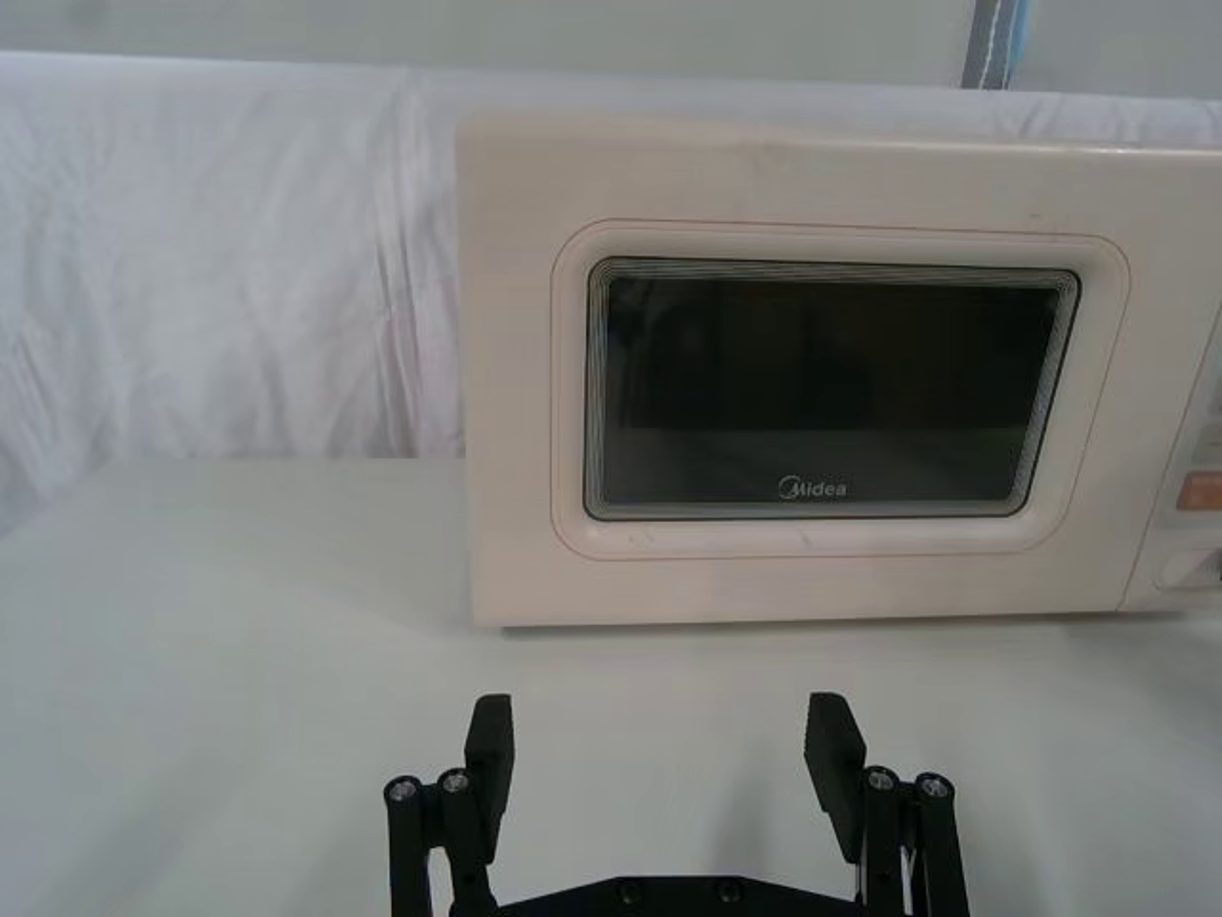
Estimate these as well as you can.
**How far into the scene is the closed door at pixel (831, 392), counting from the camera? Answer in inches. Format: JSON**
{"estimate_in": 14.0}

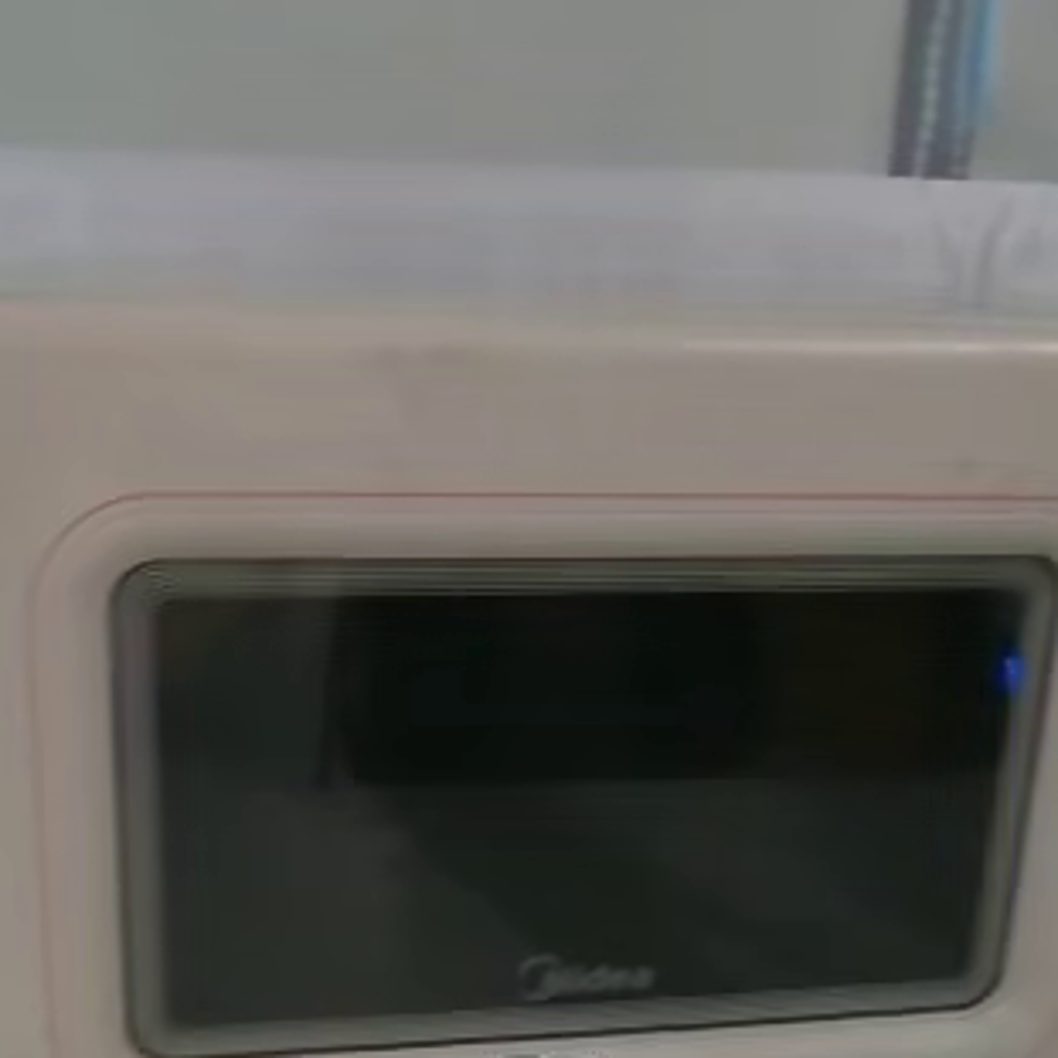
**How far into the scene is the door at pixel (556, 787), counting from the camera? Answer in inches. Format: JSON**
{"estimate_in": 12.8}

